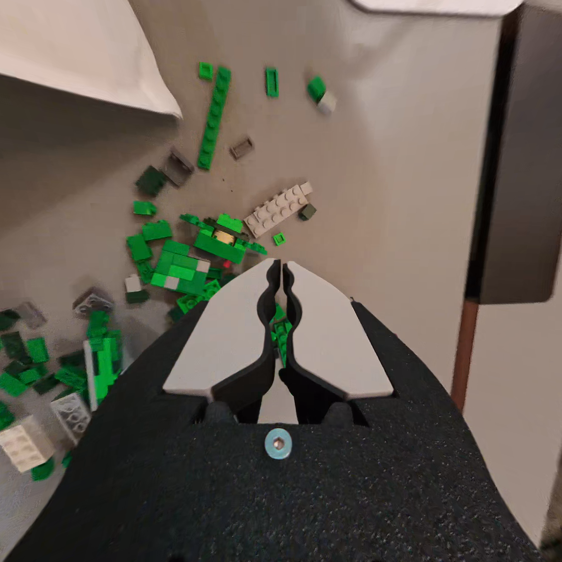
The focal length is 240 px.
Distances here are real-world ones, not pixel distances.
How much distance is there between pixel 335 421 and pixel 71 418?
0.615 feet

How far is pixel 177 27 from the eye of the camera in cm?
14.7

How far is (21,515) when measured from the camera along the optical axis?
17.1 centimetres

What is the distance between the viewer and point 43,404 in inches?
6.43

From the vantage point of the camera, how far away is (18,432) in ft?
0.502

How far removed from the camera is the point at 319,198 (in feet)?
0.601

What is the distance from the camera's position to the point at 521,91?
8.07 inches

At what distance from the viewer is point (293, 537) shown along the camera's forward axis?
3.8 centimetres

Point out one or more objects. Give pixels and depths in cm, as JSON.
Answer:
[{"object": "long green plate", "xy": [214, 118], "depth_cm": 15.6}, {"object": "dark grey panel", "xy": [523, 152], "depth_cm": 21.5}, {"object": "grey studded plate", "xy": [278, 210], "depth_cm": 17.3}]

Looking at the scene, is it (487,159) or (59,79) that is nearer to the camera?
(59,79)

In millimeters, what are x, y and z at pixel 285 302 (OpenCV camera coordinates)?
(4, 17, 190)

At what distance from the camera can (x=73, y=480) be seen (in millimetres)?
47

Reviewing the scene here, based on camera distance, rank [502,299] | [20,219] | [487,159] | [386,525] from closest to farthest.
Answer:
[386,525] → [20,219] → [487,159] → [502,299]

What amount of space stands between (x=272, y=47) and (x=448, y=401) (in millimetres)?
220

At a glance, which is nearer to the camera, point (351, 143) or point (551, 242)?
point (351, 143)

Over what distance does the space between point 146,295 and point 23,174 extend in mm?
99

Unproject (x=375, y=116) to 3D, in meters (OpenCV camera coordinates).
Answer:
(0.073, -0.128, 0.182)

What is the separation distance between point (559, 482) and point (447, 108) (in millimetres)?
2522
